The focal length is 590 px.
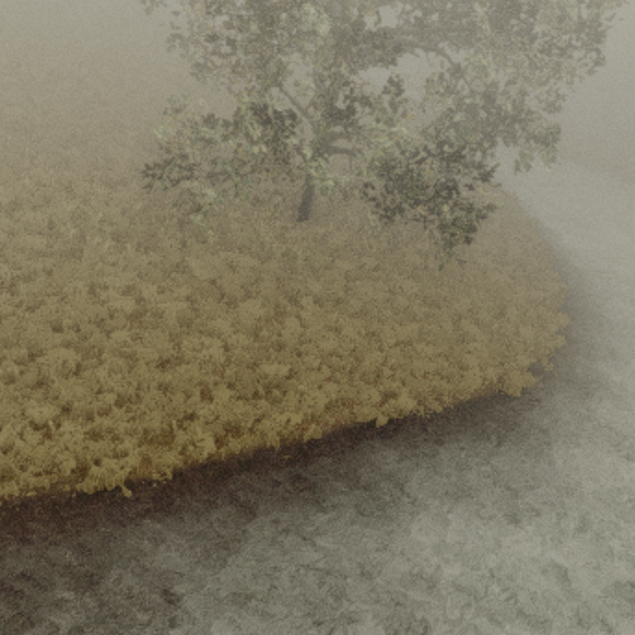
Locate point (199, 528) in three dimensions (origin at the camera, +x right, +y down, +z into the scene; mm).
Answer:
(-1942, 3543, 10584)

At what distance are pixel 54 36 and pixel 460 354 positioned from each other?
91.3 feet

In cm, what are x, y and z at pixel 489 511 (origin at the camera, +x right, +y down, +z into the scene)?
(372, 412, 1260)

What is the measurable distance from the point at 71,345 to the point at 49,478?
3275mm

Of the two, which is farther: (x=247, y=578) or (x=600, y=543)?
(x=600, y=543)

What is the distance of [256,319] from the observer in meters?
15.2

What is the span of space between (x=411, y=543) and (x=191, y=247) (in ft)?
33.3

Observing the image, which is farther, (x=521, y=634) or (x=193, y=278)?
(x=193, y=278)

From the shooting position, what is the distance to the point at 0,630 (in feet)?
28.5

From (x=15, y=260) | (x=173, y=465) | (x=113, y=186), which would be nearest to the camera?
(x=173, y=465)

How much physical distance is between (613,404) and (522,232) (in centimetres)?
1105

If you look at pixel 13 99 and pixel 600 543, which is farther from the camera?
pixel 13 99

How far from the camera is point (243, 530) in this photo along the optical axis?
10.8 metres

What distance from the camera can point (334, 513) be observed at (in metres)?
11.5

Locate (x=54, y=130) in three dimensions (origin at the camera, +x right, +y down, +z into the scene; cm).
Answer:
(-881, -641, 2086)

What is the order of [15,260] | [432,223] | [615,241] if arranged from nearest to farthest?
[15,260] → [432,223] → [615,241]

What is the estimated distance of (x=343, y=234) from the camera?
67.0ft

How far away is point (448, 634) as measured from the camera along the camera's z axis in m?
10.2

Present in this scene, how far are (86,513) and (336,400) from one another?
5.63 m

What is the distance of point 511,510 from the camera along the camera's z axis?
504 inches

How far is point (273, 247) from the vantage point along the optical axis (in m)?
18.2
